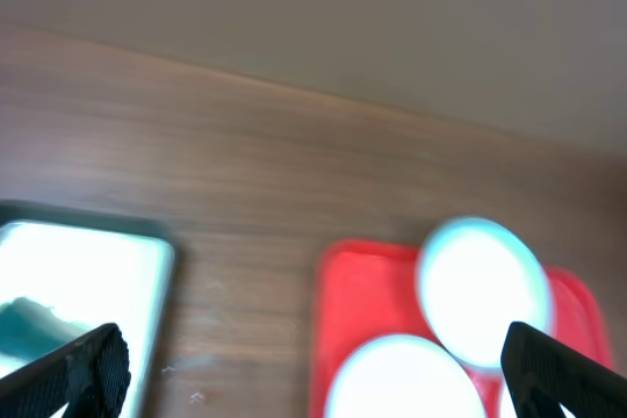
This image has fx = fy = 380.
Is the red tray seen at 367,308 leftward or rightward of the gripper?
The red tray seen at 367,308? right.
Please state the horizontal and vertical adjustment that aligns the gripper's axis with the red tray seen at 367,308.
The in-plane displacement from the gripper axis to the red tray seen at 367,308 amounts to 6.2 cm to the right and 23.3 cm down.
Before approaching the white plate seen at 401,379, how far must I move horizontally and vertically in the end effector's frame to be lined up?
You'd move 9.7 cm to the right and 29.0 cm down.
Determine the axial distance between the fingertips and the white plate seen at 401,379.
Approx. 23.1 cm.
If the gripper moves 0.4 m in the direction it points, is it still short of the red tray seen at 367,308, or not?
no
